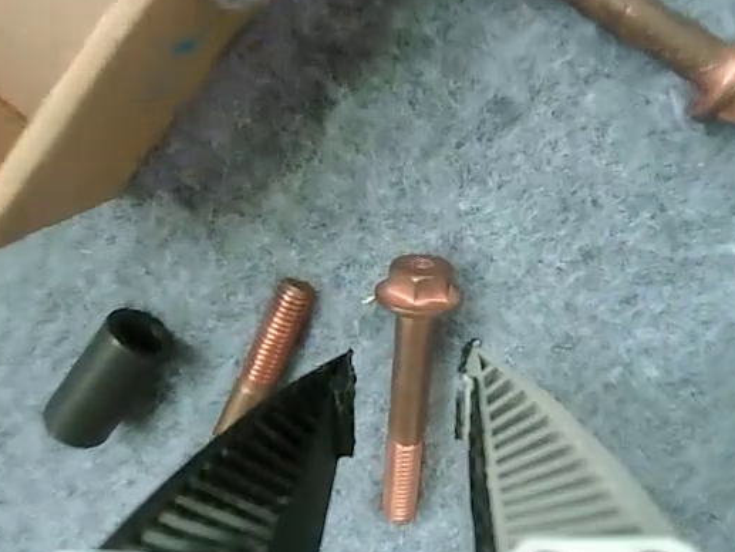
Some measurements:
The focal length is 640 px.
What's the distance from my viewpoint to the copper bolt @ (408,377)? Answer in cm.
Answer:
15.6 cm
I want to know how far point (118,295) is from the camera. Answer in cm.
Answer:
16.9 cm
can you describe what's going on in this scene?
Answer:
an open gripper with ribbed fingers is lined up around a copper-colored flanged bolt on a fuzzy blue-grey surface. a black tube and another threaded copper piece are off to the left, with one more copper piece at the top right. the corner of a tan, cardboard-looking box shows at the top left.
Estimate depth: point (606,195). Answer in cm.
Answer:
14.6 cm
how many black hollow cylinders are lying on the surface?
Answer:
there's just one.
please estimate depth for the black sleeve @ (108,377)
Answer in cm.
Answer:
15.8 cm
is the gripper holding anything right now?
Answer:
no, nothing yet
